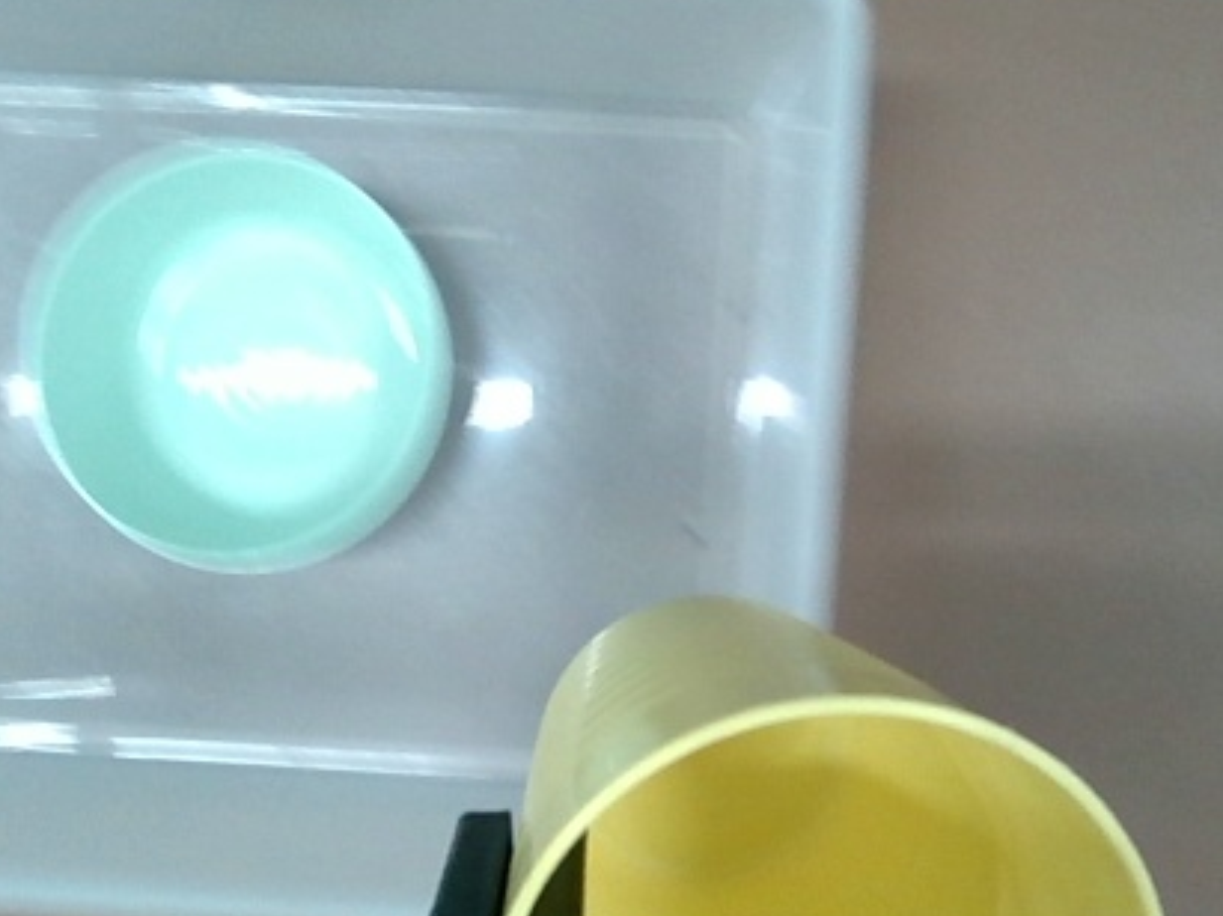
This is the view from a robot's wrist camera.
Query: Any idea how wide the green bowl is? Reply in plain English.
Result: The green bowl: about 5.2 inches.
